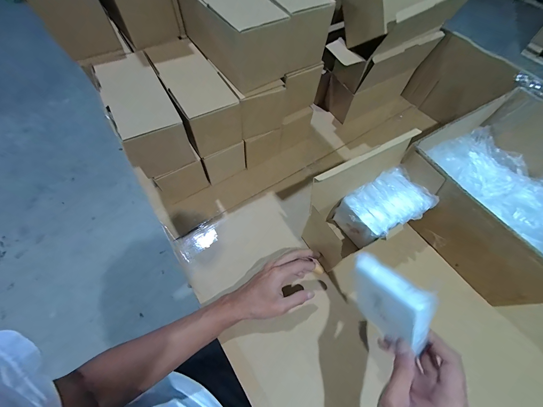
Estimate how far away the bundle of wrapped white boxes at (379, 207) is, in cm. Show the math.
Edge pixels: (346, 235), (424, 187)
Real size: about 17.5 cm
Apparent size = sqrt((424 - 346)^2 + (235 - 187)^2) = 92 px
Focal length: about 230 px
Distance = focal length * real size / apparent size = 230 * 17.5 / 92 = 43.8 cm
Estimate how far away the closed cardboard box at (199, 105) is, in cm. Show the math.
Edge pixels: (173, 41), (229, 146)
Real size: about 23.7 cm
Apparent size = sqrt((229 - 173)^2 + (146 - 41)^2) = 119 px
Distance = focal length * real size / apparent size = 230 * 23.7 / 119 = 45.8 cm
